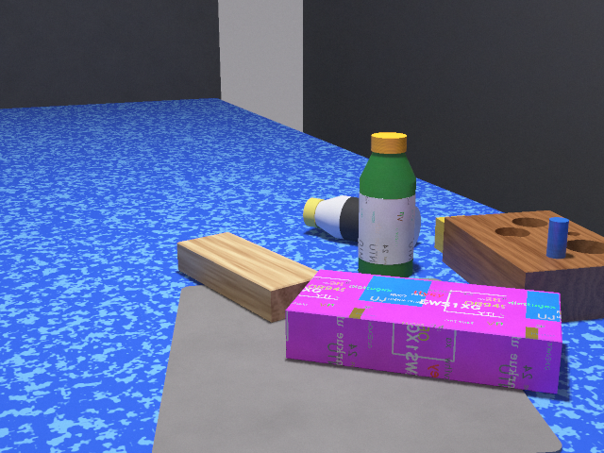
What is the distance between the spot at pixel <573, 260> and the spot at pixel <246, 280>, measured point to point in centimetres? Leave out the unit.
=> 24.9
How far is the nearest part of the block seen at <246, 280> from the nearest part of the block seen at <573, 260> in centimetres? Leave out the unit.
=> 13.3
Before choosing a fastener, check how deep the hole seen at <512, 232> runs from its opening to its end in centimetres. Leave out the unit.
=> 0.8
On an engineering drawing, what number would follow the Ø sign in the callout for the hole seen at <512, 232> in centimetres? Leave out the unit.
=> 2.9
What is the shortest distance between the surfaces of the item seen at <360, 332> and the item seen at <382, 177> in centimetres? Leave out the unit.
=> 8.8
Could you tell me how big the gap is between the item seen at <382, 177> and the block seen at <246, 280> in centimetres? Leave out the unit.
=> 7.2
